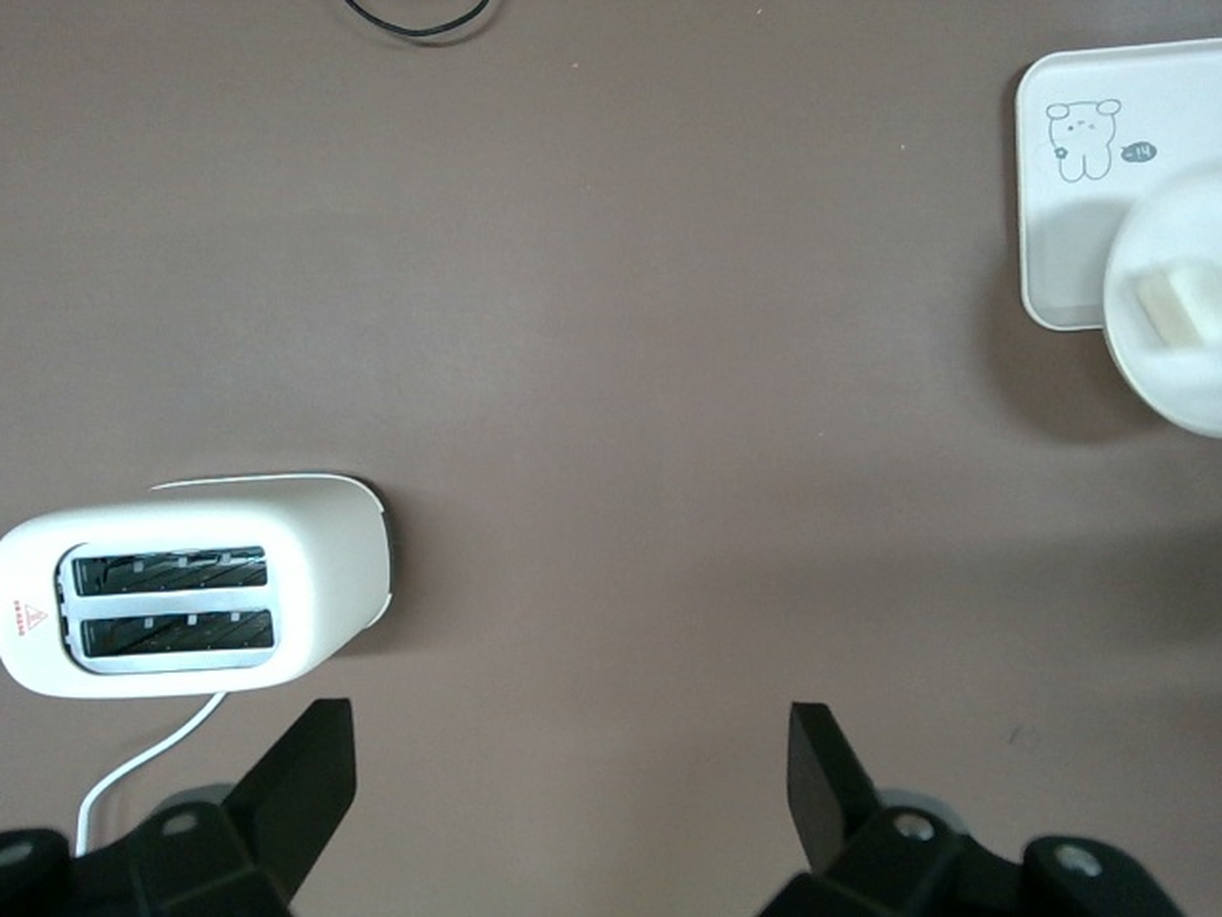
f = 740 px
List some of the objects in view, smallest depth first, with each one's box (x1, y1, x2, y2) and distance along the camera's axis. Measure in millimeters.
white toaster: [0, 474, 391, 697], 507 mm
white rectangular tray: [1016, 38, 1222, 331], 600 mm
white plate: [1104, 166, 1222, 437], 607 mm

